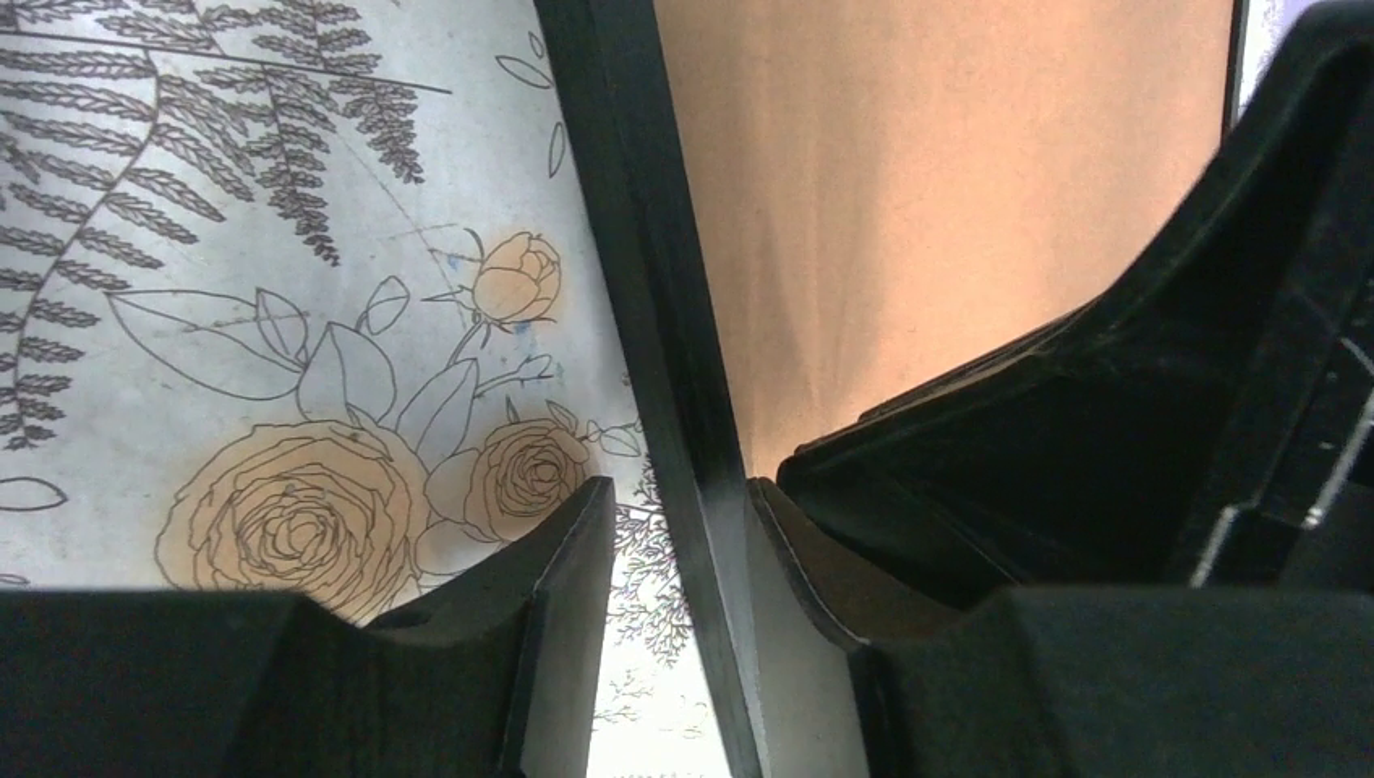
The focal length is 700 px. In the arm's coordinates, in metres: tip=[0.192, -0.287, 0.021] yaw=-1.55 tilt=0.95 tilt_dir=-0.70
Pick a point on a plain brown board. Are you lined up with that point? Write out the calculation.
Plain brown board: pixel (947, 149)
Going straight down, the gripper lands at: (649, 472)
Gap right in the picture ≈ 0.110 m
Gap up in the picture ≈ 0.078 m
Picture right, in the arm's axes = (cos(yaw), sin(yaw)) = (cos(-1.55), sin(-1.55)) = (0.021, -1.000)
Picture up, in the arm's axes = (-sin(yaw), cos(yaw)) = (1.000, 0.021)
Move = gap right × picture right + gap up × picture up = 0.110 × (0.021, -1.000) + 0.078 × (1.000, 0.021) = (0.080, -0.108) m
Target = tip + move = (0.192, -0.287) + (0.080, -0.108) = (0.272, -0.395) m
Length of the move = √(0.080² + (-0.108)²) = 0.134 m
Lined up (within 0.02 m)? 0.134 ≥ 0.02, so no
